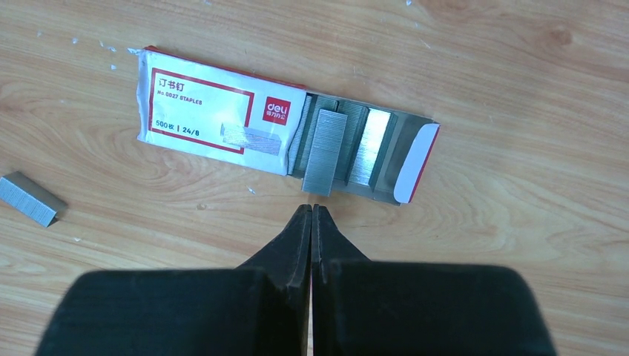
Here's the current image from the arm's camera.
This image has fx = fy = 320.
> Determine the left-right offset of the red label at (278, 107) from the fingertips. (in millimetres)
8 millimeters to the left
> In the approach direction, what's the distance between the fingertips and the red label at (278, 107) (millimetres)?
24 millimeters
